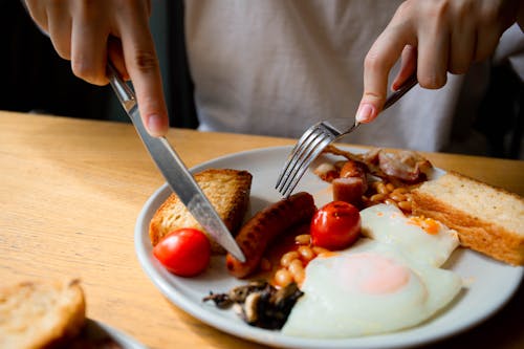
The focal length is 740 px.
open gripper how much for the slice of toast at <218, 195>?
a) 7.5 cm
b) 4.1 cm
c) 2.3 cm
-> a
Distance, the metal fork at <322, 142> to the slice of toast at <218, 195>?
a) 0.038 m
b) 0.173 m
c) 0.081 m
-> c
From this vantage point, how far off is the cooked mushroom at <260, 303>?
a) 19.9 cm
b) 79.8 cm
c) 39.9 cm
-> c
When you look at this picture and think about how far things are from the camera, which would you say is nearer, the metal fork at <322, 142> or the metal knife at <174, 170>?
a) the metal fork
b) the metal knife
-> b
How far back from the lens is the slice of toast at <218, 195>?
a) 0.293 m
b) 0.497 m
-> b
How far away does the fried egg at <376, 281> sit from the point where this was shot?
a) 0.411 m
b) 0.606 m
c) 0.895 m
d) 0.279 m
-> a
